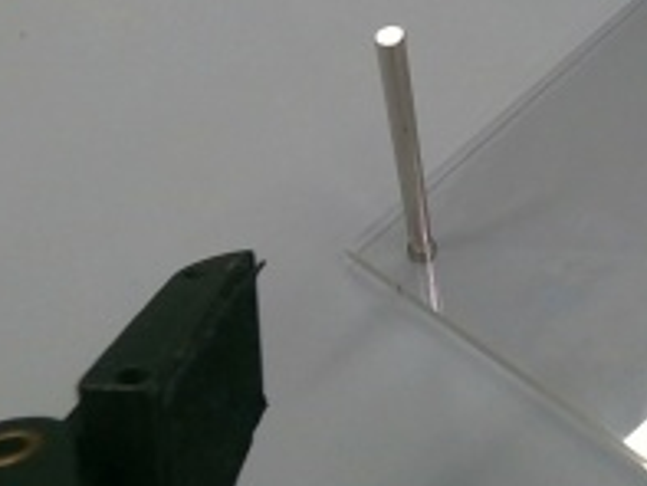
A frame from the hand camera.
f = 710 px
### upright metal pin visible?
Yep

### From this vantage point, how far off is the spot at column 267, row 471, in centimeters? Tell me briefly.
16.0 centimeters from the camera.

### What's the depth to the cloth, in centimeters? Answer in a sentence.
I don't see any cloth in this image.

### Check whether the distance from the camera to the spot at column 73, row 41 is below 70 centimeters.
Yep

